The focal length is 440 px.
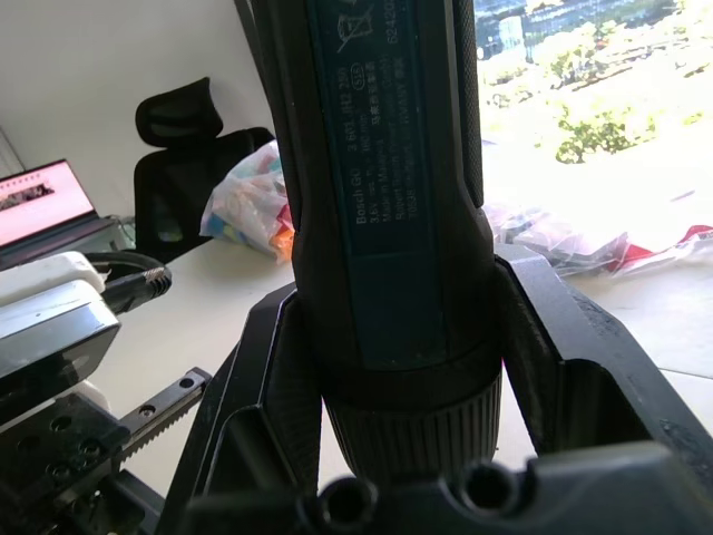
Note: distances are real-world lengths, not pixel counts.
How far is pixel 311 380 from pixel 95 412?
10.9cm

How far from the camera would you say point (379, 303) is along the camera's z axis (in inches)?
2.86

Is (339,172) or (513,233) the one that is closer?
(339,172)

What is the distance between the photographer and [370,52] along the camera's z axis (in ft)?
0.199

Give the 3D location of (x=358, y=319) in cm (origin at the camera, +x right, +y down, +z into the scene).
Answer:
(0.0, 0.9, 7.4)

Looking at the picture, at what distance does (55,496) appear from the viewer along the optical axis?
0.418ft

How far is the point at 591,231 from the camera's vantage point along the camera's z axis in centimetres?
35.0

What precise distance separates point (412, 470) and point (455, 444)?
1.0cm

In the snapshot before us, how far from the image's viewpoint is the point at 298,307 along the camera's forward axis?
0.084m

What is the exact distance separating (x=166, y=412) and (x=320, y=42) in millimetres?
149

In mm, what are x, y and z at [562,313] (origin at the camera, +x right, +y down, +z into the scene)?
(30, 7, 65)

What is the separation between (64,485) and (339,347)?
0.113m

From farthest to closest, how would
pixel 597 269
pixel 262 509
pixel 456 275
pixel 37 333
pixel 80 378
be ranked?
pixel 597 269
pixel 80 378
pixel 37 333
pixel 456 275
pixel 262 509

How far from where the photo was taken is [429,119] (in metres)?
0.064

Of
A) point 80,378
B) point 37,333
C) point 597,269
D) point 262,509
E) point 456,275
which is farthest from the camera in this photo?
point 597,269

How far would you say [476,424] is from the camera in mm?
86

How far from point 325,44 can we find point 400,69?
1.1 centimetres

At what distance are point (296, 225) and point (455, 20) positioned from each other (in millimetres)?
41

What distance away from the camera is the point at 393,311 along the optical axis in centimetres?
7.3

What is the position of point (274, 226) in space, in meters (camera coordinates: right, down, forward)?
(-0.111, -0.051, 0.589)

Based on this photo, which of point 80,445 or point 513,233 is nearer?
point 80,445

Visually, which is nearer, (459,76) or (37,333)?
(459,76)

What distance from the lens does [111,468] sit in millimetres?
141
